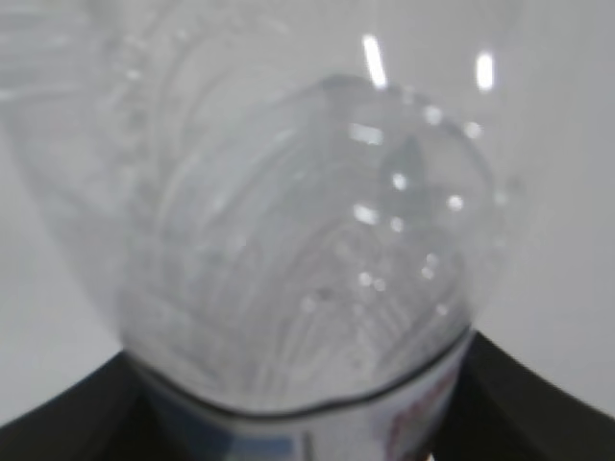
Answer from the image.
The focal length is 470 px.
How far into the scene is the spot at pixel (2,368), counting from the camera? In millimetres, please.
Approx. 340 millimetres
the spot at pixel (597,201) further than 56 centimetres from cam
No
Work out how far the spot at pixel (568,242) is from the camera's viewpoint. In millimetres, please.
Approx. 291 millimetres
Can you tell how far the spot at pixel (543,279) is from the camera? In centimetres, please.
Approx. 29.3 centimetres
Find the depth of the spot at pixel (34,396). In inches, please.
Approx. 13.8 inches
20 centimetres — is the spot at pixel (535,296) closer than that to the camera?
No
